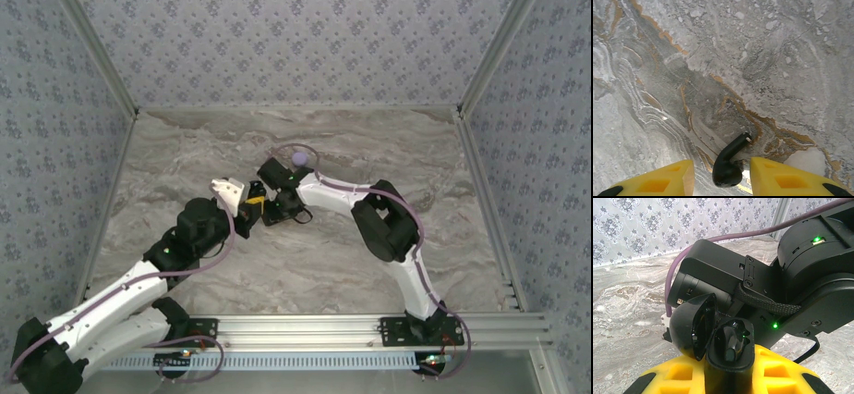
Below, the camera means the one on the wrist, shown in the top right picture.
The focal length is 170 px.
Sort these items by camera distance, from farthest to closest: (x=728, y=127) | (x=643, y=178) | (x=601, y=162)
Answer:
(x=601, y=162)
(x=728, y=127)
(x=643, y=178)

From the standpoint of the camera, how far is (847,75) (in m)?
0.079

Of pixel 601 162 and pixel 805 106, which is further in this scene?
pixel 601 162

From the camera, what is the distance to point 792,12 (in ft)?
0.261

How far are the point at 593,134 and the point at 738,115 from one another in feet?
0.340

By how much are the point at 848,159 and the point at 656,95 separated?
10.7 centimetres

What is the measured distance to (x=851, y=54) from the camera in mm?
77

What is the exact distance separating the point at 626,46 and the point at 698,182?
9.3cm

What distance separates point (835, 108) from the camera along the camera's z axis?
0.269 feet

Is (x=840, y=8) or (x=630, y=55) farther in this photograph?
(x=630, y=55)

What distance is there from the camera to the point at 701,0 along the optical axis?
0.088 metres

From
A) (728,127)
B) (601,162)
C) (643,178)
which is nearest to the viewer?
(643,178)

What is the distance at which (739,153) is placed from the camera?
0.317ft

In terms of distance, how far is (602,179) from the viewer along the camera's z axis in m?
0.125

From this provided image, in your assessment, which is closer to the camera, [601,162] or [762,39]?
[762,39]

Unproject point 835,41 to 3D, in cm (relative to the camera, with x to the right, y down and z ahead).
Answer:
(5.0, -2.5, 7.8)

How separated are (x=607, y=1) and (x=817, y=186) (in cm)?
13.8

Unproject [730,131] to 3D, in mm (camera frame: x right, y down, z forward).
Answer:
(4, 19, 96)

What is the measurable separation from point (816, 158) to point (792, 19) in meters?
0.068

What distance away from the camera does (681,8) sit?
0.297 feet

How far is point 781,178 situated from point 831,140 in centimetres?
3.4

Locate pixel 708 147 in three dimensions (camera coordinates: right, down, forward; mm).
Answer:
(-9, 29, 101)

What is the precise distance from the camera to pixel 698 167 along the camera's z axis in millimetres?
104
